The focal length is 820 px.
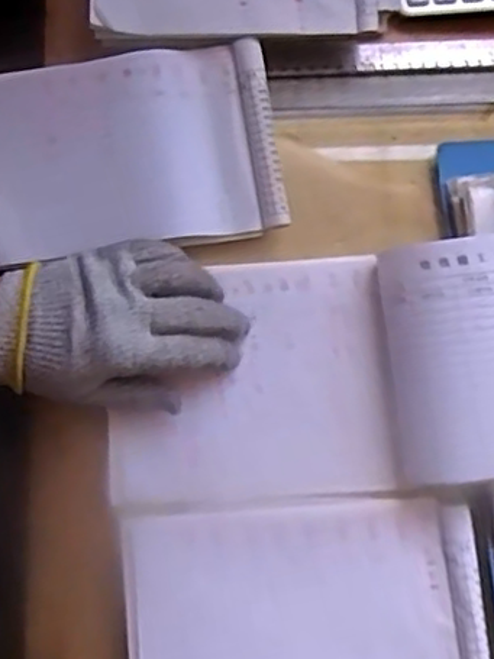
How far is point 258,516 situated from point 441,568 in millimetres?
104

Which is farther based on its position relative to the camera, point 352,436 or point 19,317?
point 352,436

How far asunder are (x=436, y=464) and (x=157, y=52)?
1.008 feet

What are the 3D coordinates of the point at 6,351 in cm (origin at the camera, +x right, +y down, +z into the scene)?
(-14.2, 1.2, 48.1)

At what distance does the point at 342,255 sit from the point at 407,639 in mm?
222

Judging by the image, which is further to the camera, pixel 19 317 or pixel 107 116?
pixel 107 116

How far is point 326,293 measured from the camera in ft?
1.768

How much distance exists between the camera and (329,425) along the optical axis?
53.1cm

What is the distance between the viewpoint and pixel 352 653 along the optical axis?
0.506 m

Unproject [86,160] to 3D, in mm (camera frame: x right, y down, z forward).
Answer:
(-107, -112, 526)

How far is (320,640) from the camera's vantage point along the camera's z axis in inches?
19.94

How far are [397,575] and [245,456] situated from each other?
10.5 centimetres

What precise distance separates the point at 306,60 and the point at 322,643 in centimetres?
36.6

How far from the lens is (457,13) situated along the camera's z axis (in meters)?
0.574

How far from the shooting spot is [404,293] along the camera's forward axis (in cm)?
50.6

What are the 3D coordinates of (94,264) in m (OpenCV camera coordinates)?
(-0.092, -0.040, 0.487)

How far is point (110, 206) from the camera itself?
52.1 cm

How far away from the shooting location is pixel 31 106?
1.757ft

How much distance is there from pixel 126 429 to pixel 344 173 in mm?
222

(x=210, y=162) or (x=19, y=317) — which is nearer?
(x=19, y=317)

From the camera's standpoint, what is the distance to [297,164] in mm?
557
